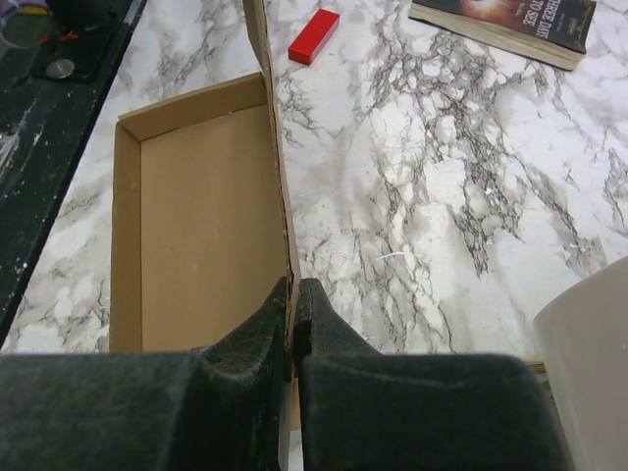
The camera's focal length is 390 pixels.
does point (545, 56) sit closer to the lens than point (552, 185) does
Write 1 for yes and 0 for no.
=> 0
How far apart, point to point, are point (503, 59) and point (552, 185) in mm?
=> 183
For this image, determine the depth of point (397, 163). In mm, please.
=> 380
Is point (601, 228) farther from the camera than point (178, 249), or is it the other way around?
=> point (601, 228)
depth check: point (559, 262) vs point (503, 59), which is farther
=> point (503, 59)
